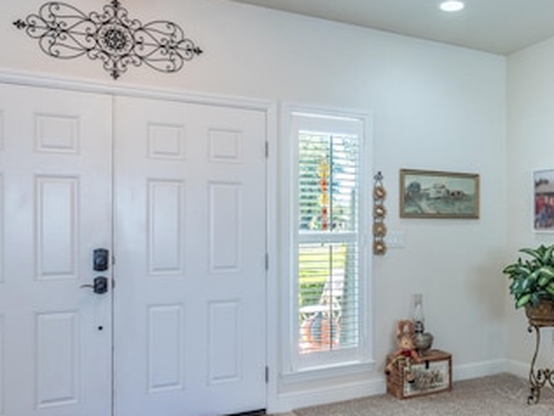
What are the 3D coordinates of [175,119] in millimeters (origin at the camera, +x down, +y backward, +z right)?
(-544, -3642, -600)

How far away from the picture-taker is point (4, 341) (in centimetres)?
332

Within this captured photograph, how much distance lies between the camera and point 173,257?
3606 mm

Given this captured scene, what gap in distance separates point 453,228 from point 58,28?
301cm

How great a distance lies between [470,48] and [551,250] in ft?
5.96

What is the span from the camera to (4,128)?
338 centimetres

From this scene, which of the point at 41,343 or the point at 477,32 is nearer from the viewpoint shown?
the point at 41,343

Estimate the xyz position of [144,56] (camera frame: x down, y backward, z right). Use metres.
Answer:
(-0.92, -3.62, -0.77)

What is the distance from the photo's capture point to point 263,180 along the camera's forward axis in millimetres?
3780

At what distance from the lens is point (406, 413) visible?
3.53 meters

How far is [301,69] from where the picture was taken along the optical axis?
3.91 metres

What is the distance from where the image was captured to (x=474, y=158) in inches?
172

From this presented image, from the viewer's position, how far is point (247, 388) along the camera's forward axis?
369 centimetres

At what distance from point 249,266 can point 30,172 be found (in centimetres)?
136

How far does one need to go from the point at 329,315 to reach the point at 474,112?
2088 mm

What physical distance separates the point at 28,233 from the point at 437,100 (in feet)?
9.77

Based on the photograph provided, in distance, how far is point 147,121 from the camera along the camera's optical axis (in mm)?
3592

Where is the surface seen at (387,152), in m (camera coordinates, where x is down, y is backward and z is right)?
(-0.42, -4.10, 0.85)

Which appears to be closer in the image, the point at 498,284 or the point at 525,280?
the point at 525,280

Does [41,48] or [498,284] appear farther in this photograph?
[498,284]

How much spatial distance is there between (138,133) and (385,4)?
178 cm
